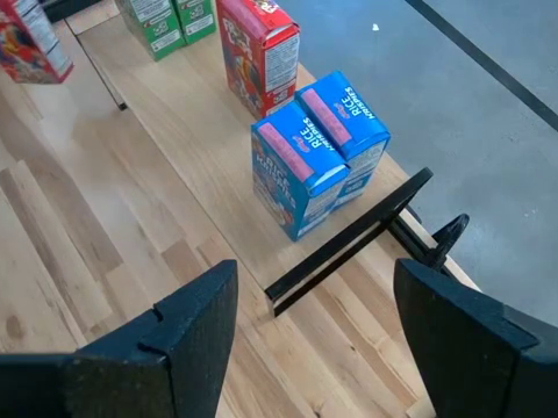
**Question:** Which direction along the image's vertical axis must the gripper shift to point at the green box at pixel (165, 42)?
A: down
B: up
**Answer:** B

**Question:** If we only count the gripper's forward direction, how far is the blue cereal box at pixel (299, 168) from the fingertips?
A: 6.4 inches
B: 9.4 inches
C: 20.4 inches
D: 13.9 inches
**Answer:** A

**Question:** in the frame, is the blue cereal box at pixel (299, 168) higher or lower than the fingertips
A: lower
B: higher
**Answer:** B

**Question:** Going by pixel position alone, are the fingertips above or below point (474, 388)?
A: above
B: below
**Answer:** A

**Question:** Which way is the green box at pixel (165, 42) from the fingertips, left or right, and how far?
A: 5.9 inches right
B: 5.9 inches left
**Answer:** B

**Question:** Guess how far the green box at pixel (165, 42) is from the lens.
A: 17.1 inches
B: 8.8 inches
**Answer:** A

